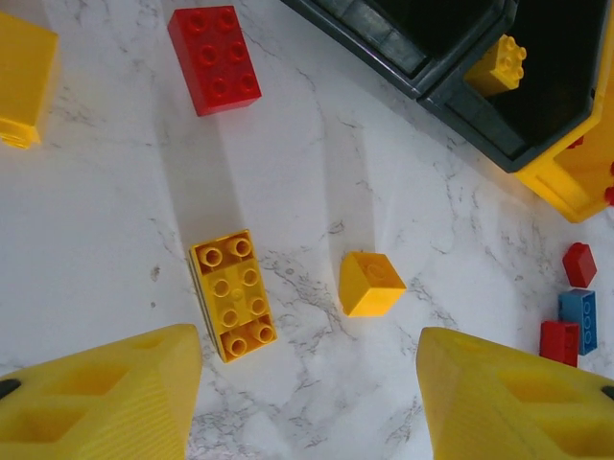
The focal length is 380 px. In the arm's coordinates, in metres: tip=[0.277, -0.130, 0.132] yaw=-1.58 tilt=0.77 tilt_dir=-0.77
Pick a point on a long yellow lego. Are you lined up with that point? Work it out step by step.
Long yellow lego: pixel (232, 294)
Going straight down, the gripper lands at: (181, 286)
Offset right in the picture ≈ 0.021 m
Offset up in the picture ≈ -0.004 m
Picture right, in the arm's axes = (cos(yaw), sin(yaw)) = (cos(-1.58), sin(-1.58)) = (-0.009, -1.000)
Picture up, in the arm's axes = (-sin(yaw), cos(yaw)) = (1.000, -0.009)
Move = offset right × picture right + offset up × picture up = 0.021 × (-0.009, -1.000) + (-0.004) × (1.000, -0.009) = (-0.004, -0.021) m
Goal = tip + move = (0.277, -0.130) + (-0.004, -0.021) = (0.273, -0.151) m
Distance to move = √((-0.004)² + (-0.021)²) = 0.021 m
Lined up (within 0.02 m)? 0.021 ≥ 0.02, so no
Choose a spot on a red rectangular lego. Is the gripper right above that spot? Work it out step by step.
Red rectangular lego: pixel (213, 59)
Going straight down, the gripper lands at: (181, 286)
Offset right in the picture ≈ 0.008 m
Offset up in the picture ≈ 0.114 m
Picture right, in the arm's axes = (cos(yaw), sin(yaw)) = (cos(-1.58), sin(-1.58)) = (-0.009, -1.000)
Picture up, in the arm's axes = (-sin(yaw), cos(yaw)) = (1.000, -0.009)
Move = offset right × picture right + offset up × picture up = 0.008 × (-0.009, -1.000) + 0.114 × (1.000, -0.009) = (0.114, -0.009) m
Goal = tip + move = (0.277, -0.130) + (0.114, -0.009) = (0.391, -0.139) m
Distance to move = √(0.114² + (-0.009)²) = 0.114 m
Lined up (within 0.02 m)? 0.114 ≥ 0.02, so no
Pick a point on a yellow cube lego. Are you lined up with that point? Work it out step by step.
Yellow cube lego: pixel (371, 282)
Going straight down, the gripper lands at: (181, 286)
Offset right in the picture ≈ 0.106 m
Offset up in the picture ≈ -0.001 m
Picture right, in the arm's axes = (cos(yaw), sin(yaw)) = (cos(-1.58), sin(-1.58)) = (-0.009, -1.000)
Picture up, in the arm's axes = (-sin(yaw), cos(yaw)) = (1.000, -0.009)
Move = offset right × picture right + offset up × picture up = 0.106 × (-0.009, -1.000) + (-0.001) × (1.000, -0.009) = (-0.002, -0.106) m
Goal = tip + move = (0.277, -0.130) + (-0.002, -0.106) = (0.275, -0.236) m
Distance to move = √((-0.002)² + (-0.106)²) = 0.106 m
Lined up (within 0.02 m)? 0.106 ≥ 0.02, so no
